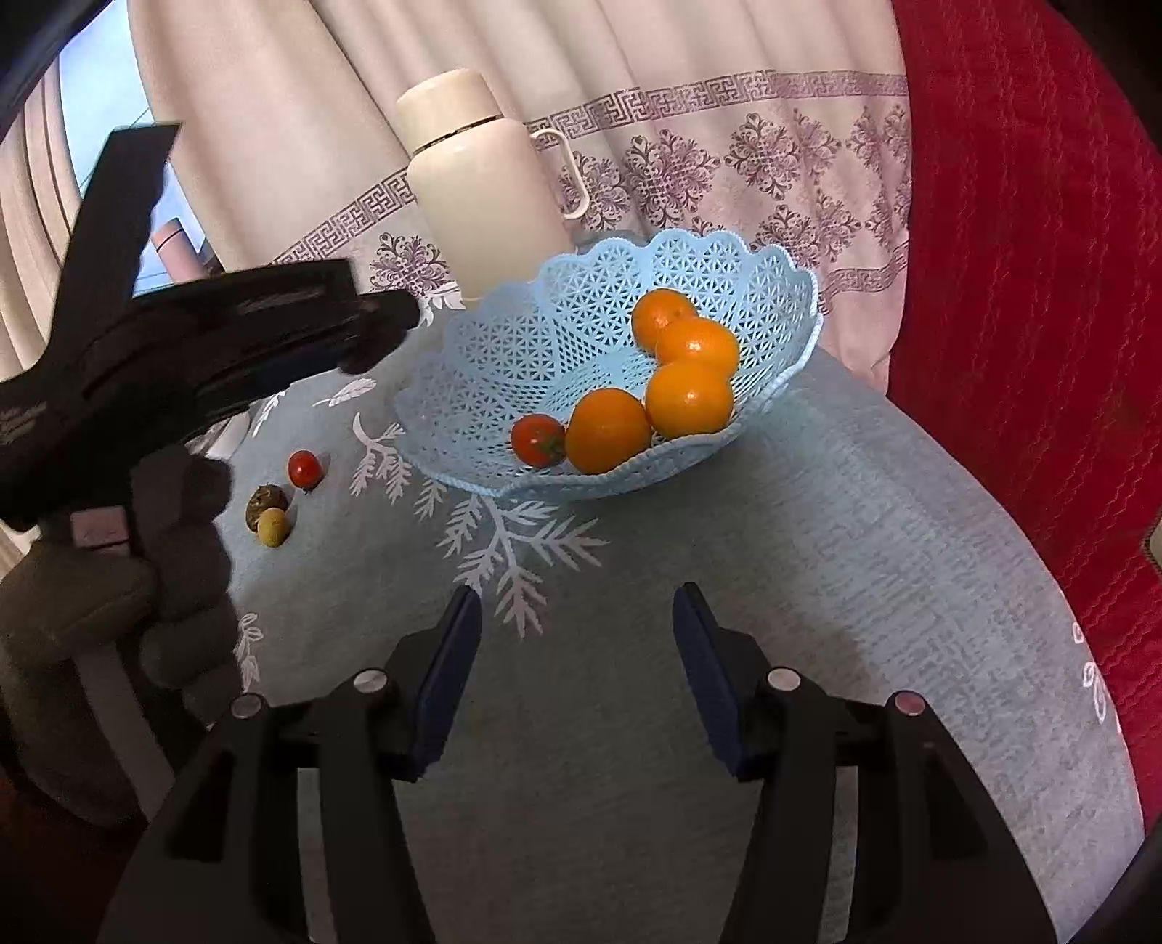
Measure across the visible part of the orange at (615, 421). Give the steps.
Actual span ≈ 3.7 cm
Edge pixels: (566, 451), (642, 406)
Span in the image = sqrt((642 - 566)^2 + (451 - 406)^2) = 88 px
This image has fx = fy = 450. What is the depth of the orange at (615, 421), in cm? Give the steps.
Distance from the camera = focal length * actual span / span in the image = 450 * 3.7 / 88 = 18.9 cm
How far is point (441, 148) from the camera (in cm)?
28.4
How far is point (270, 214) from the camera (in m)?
0.440
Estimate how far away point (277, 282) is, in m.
0.087
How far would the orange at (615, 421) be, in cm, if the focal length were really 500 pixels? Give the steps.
Distance from the camera = focal length * actual span / span in the image = 500 * 3.7 / 88 = 21.0 cm
